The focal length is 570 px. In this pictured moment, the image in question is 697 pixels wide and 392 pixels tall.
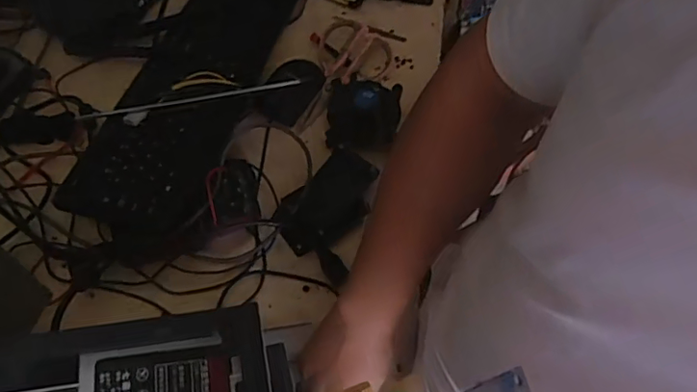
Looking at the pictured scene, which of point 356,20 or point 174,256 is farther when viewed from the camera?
point 356,20

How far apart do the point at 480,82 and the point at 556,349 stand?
0.634 ft

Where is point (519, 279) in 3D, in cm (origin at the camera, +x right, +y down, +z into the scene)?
(9.1, 4.6, 31.4)

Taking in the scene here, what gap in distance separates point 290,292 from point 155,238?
0.161 metres

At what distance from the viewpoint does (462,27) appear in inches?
57.44

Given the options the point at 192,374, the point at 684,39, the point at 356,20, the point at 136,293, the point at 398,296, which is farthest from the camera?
the point at 356,20

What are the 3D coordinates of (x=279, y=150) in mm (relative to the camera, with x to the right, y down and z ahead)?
(-85, -54, 683)

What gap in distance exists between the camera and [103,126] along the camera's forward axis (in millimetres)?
649

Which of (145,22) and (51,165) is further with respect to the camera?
(145,22)

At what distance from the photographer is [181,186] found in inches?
23.85

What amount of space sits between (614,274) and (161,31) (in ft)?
2.220

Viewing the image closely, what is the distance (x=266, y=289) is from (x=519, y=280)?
0.371 m

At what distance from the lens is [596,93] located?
0.869 ft

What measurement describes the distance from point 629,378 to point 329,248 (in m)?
0.438

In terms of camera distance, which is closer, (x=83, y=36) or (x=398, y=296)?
(x=398, y=296)

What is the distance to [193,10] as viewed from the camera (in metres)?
0.778

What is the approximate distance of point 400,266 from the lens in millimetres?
467

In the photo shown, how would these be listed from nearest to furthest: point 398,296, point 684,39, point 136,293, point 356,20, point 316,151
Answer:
point 684,39 → point 398,296 → point 136,293 → point 316,151 → point 356,20

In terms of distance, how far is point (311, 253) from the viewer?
0.651 m

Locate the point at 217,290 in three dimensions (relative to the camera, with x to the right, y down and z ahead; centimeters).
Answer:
(-15.0, 10.7, 62.5)

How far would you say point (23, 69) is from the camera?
704 mm

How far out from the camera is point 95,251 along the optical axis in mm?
588

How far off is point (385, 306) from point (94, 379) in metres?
0.278
